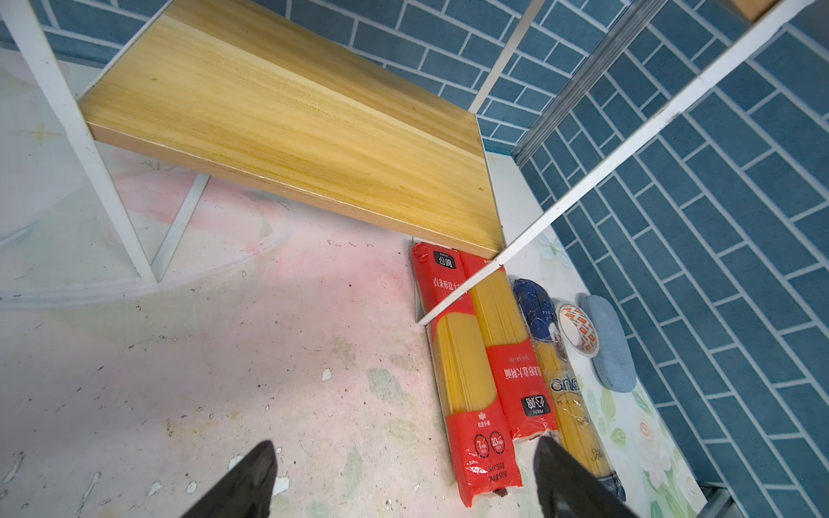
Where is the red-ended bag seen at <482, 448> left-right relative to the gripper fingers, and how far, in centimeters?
For the red-ended bag seen at <482, 448>: 7.9 centimeters right.
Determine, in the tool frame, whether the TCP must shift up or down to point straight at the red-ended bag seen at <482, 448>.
In the gripper frame, pointing straight at the red-ended bag seen at <482, 448> requires the gripper to move down.
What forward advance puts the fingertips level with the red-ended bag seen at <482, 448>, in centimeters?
13.1 centimeters from the fingertips.
